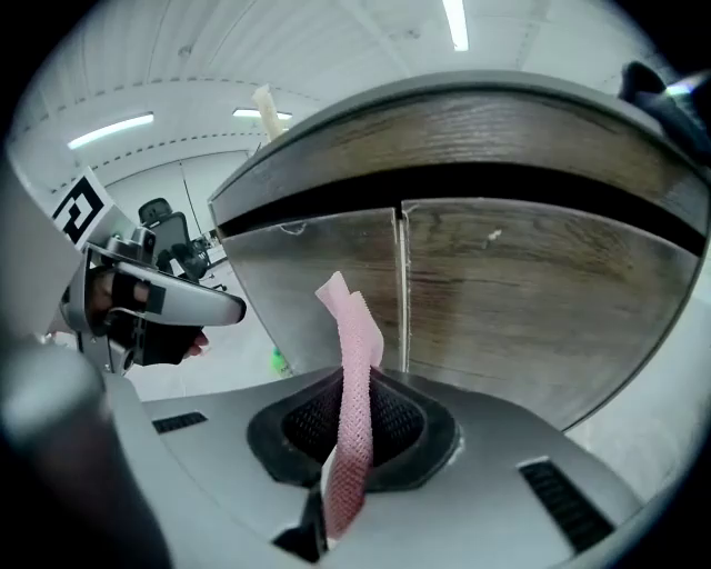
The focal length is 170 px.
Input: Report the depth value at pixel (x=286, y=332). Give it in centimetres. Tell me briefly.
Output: Around 36.6 centimeters.
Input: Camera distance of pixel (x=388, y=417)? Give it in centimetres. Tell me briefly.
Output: 6.8 centimeters.
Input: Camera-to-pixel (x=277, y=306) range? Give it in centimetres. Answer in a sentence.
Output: The depth is 31.6 centimeters.
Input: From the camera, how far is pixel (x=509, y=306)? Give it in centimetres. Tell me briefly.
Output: Close to 12.0 centimeters.
